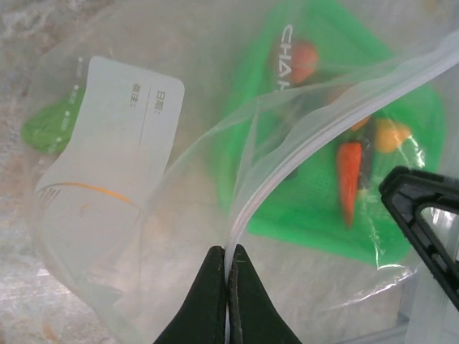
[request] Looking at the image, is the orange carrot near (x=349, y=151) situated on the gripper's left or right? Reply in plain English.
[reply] Should be right.
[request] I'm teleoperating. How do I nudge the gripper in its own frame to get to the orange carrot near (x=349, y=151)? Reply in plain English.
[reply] Move the gripper 7.5 inches to the right, 5.8 inches down and 14.1 inches forward.
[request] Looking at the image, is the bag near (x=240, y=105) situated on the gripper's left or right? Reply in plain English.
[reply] Should be right.
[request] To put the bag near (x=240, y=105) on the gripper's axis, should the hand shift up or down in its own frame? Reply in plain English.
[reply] In the gripper frame, the vertical direction toward the bag near (x=240, y=105) is down.
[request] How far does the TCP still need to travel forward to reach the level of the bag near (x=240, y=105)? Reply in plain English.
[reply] Close to 12.3 inches.
